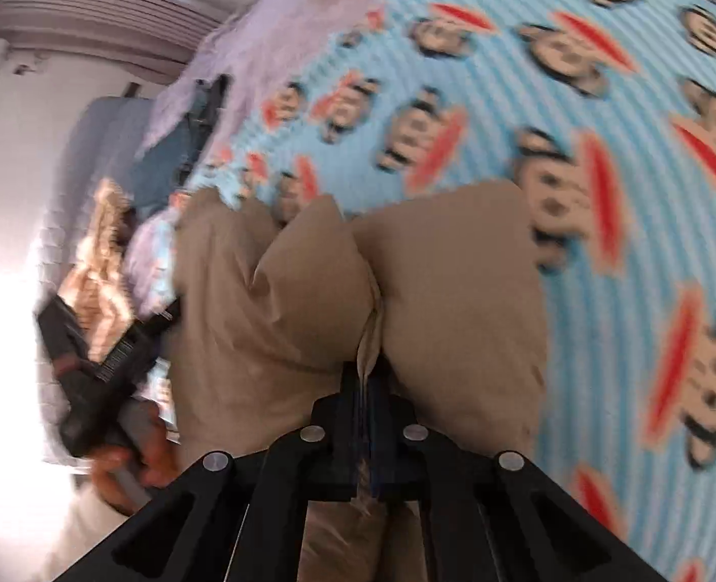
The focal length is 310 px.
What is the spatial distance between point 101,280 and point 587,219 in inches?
37.94

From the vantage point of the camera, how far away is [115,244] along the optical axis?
701 millimetres

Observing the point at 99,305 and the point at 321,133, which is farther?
the point at 99,305

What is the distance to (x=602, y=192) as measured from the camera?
0.12 metres

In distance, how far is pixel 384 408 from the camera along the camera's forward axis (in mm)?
93

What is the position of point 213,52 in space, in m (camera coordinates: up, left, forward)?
(0.872, 0.534, 0.800)

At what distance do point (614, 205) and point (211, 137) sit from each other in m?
0.62

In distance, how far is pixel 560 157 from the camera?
0.13 meters

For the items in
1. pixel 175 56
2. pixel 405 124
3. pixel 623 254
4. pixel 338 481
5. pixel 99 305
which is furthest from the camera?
pixel 175 56

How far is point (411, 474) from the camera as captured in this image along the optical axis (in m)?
0.07

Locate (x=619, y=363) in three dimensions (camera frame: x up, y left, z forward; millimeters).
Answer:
(-34, -123, 106)

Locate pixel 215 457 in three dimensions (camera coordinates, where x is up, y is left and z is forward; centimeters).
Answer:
(-4.3, 3.7, 6.6)

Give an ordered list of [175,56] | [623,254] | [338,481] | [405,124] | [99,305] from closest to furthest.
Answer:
[338,481], [623,254], [405,124], [99,305], [175,56]

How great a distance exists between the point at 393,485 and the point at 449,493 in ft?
0.05

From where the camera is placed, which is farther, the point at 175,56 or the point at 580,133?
the point at 175,56

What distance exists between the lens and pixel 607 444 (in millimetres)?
101

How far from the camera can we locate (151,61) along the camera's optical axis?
44.05 inches

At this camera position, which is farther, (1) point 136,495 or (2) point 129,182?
(2) point 129,182

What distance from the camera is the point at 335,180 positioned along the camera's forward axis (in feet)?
0.76

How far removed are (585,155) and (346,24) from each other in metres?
0.32

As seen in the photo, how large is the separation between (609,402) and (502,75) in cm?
20.2

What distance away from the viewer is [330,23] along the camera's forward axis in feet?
0.97

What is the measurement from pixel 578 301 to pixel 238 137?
43.1 centimetres
